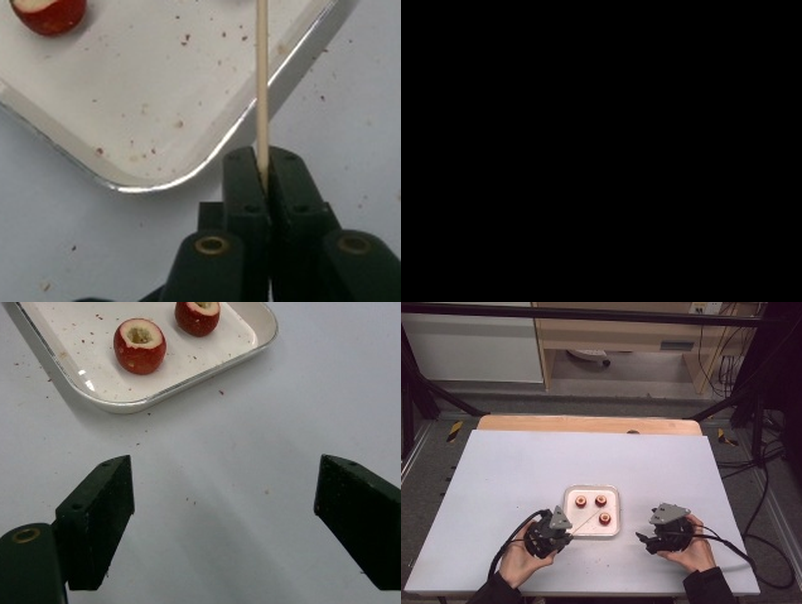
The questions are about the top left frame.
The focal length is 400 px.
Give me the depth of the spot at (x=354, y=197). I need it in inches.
5.8 inches

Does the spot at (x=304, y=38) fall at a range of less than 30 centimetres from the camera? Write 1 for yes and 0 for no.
1

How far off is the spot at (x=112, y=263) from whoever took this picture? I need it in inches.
5.7 inches

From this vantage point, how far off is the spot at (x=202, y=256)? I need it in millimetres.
67 millimetres

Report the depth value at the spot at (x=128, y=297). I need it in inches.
5.6 inches

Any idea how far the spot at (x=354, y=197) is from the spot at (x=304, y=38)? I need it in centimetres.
6.2 centimetres

